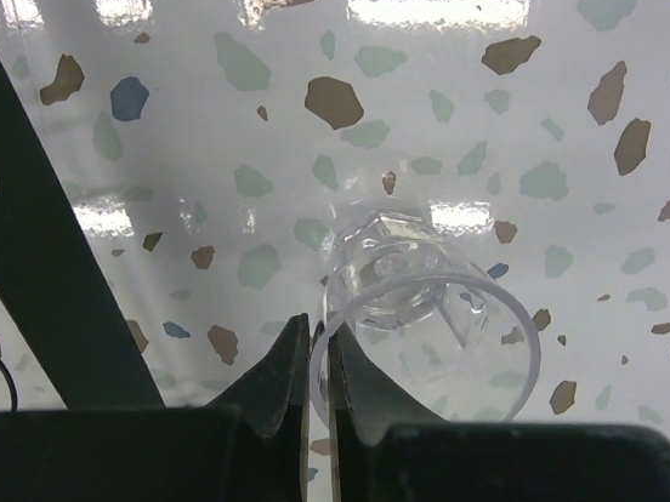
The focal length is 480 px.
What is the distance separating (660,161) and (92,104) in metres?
0.209

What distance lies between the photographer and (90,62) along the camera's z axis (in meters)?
0.159

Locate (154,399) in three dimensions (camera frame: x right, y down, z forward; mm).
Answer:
(-70, 57, 180)

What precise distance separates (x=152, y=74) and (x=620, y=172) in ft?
0.575

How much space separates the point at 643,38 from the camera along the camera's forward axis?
166mm

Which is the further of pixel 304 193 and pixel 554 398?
pixel 554 398

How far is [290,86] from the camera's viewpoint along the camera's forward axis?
0.166m

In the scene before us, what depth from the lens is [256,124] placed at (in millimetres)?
170

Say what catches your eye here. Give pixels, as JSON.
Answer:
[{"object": "clear glass cup", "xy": [430, 319]}]

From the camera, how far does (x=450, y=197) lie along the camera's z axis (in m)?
0.185

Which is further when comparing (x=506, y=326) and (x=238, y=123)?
(x=506, y=326)

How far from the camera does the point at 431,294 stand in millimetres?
195

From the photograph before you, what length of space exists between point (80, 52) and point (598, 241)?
205mm

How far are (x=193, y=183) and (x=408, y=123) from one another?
3.21 inches

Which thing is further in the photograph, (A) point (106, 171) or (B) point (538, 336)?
(B) point (538, 336)

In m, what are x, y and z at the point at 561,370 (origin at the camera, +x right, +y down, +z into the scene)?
(0.106, 0.056, 0.222)

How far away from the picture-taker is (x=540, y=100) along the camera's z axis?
17.3cm

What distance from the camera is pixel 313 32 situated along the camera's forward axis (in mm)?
160
